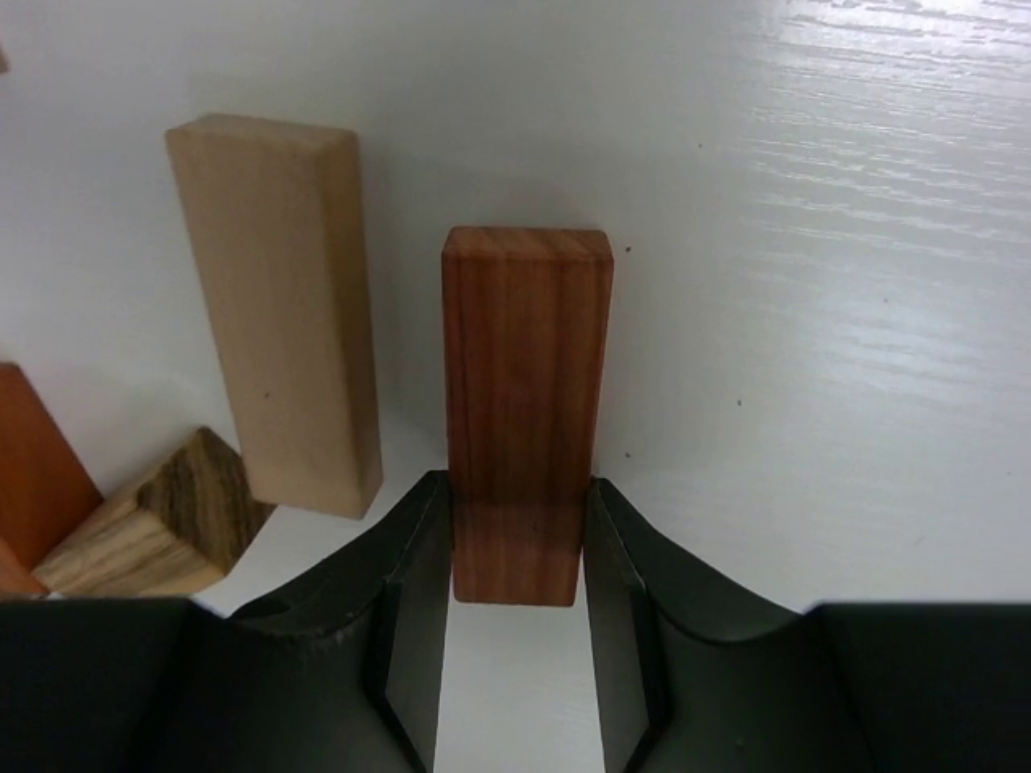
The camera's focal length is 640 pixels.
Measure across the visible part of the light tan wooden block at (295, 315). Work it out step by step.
Actual size ≈ 3.2 cm
Opposite edges: (211, 322), (370, 309)
Apparent size = √((370 - 211)² + (322 - 309)²) = 160 px
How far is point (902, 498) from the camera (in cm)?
13.9
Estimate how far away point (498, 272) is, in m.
0.11
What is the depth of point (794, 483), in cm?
14.2
